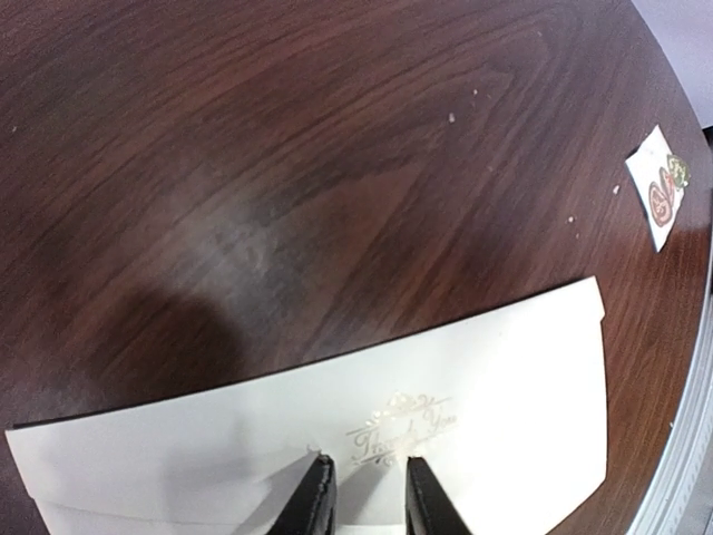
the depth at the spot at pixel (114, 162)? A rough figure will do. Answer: Depth: 8 centimetres.
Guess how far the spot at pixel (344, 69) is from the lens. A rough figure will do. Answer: Estimated at 11 centimetres.
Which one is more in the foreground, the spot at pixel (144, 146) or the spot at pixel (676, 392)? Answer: The nearer one is the spot at pixel (144, 146).
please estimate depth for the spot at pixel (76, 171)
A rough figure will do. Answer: 8 centimetres or so.
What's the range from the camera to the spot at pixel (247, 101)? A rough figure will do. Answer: Maybe 10 centimetres.
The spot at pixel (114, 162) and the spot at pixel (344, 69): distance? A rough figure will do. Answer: Roughly 8 centimetres in a straight line.
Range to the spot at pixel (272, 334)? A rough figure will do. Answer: Around 10 centimetres.
